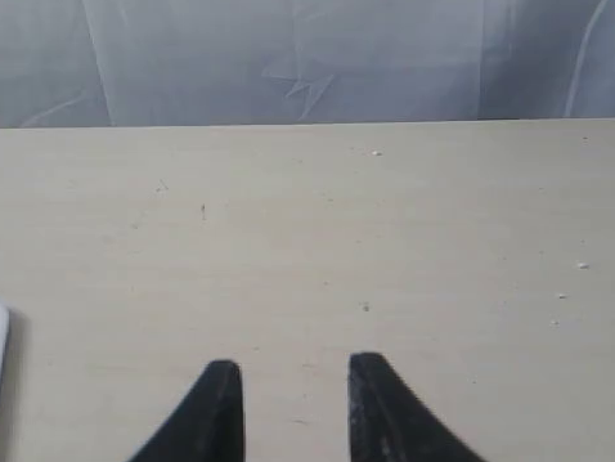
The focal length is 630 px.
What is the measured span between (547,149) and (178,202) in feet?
1.176

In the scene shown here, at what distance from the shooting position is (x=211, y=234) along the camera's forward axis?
500 mm

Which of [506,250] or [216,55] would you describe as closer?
[506,250]

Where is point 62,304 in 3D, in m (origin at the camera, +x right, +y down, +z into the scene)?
(-0.166, 0.050, 0.426)

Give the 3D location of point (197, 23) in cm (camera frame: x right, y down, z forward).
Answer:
(-13.2, -24.9, 76.3)

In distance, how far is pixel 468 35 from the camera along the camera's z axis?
0.759 m

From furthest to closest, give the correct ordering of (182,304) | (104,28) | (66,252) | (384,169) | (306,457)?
(104,28) > (384,169) > (66,252) > (182,304) > (306,457)

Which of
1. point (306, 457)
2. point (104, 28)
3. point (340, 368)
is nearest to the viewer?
point (306, 457)

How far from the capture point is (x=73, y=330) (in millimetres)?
405

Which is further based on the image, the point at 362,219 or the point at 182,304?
the point at 362,219

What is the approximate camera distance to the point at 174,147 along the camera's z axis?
634 mm

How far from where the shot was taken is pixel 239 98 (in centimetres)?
81.3

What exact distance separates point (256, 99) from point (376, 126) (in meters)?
0.201

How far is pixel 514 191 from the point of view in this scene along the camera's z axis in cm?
55.8

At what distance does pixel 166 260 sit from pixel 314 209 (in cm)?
13.4

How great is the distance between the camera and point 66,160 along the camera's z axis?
1.996ft

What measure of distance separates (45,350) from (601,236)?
40.9 cm

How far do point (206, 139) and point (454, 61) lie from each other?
328 mm

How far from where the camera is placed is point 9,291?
43.7 cm

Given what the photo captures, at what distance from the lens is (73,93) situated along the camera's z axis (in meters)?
0.820

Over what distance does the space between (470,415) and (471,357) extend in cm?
4.5

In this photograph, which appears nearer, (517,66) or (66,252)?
(66,252)

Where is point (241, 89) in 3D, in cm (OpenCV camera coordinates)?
(-8.5, -18.0, 80.7)
